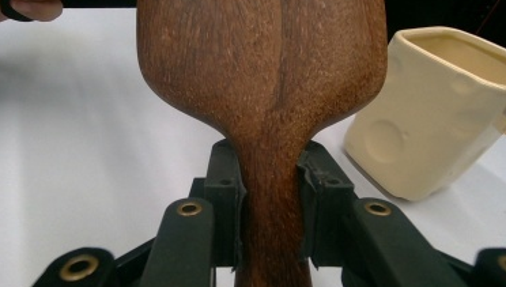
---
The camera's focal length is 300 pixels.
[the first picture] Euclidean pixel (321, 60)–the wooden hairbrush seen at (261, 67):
2cm
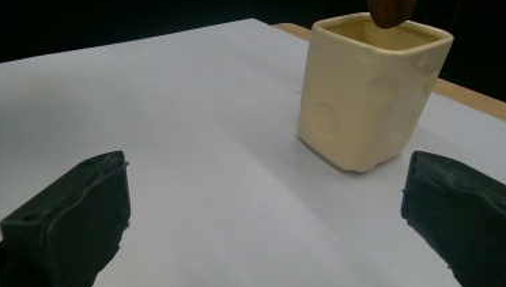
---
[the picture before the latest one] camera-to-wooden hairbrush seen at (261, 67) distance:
9cm
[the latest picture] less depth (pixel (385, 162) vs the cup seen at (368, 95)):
The cup seen at (368, 95)
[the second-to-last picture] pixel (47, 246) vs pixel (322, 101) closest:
Pixel (322, 101)
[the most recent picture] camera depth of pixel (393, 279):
18cm
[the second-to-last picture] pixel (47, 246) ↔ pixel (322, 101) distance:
18cm
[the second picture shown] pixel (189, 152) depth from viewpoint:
27cm
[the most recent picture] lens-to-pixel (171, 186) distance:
24cm
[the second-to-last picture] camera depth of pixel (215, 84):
9cm
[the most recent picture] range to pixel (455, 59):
162cm
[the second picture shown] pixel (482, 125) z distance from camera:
33cm
